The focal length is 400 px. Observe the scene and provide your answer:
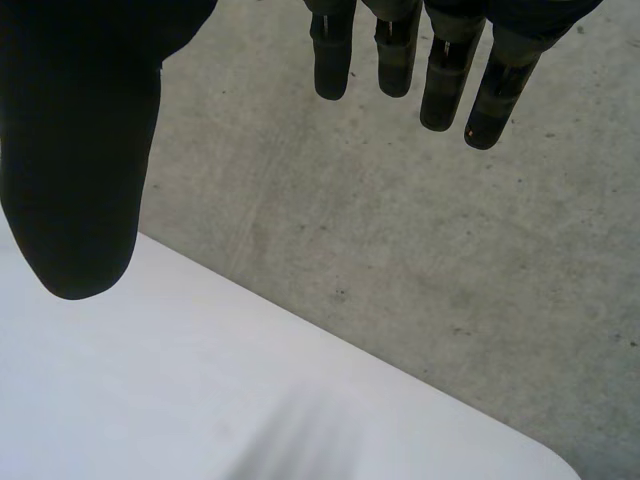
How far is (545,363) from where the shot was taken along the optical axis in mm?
619

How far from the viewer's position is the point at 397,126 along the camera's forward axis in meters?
0.65

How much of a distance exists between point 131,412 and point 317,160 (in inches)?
18.71

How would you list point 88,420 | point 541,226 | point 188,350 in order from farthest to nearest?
1. point 541,226
2. point 188,350
3. point 88,420

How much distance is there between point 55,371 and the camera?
35.9 cm

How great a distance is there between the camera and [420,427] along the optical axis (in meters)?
0.52

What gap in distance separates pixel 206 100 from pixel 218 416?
560 mm

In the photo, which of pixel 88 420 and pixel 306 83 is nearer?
pixel 88 420

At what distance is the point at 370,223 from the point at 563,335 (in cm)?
34.8

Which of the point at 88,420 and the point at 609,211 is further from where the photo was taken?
the point at 609,211

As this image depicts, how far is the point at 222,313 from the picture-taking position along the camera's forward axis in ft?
1.99

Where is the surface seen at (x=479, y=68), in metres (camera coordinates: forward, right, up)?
(0.605, 0.252, 0.260)

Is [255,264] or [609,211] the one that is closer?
[609,211]

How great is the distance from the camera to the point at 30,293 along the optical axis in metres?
0.45

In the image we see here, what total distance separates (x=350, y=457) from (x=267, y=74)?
60.5 centimetres

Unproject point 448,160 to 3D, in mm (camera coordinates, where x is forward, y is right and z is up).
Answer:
(631, 212, 122)

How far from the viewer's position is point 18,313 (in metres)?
0.41

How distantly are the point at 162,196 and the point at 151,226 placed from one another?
0.07 meters

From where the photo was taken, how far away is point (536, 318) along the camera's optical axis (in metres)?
0.62

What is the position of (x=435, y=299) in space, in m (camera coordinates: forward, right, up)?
(0.656, 0.198, -0.105)

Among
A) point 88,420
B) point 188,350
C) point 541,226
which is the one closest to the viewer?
point 88,420

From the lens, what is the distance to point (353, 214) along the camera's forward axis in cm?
67.9

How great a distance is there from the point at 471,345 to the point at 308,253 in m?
0.31
